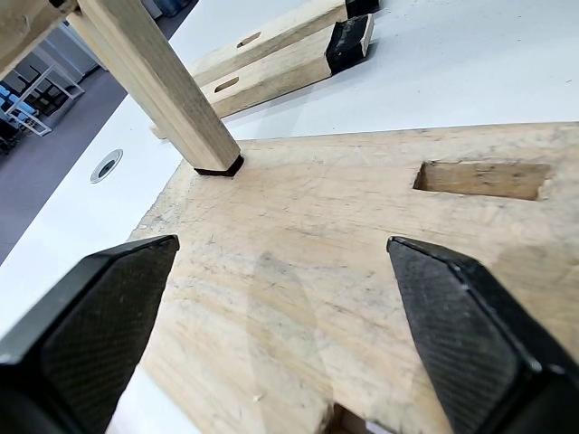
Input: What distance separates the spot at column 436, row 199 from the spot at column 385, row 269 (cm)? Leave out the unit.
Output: 3.5
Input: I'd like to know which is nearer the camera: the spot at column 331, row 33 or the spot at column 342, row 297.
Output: spot at column 342, row 297
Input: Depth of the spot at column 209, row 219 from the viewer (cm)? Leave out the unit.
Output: 16.9
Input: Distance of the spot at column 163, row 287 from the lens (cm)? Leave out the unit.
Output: 9.0
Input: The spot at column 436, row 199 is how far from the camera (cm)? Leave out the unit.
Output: 10.8
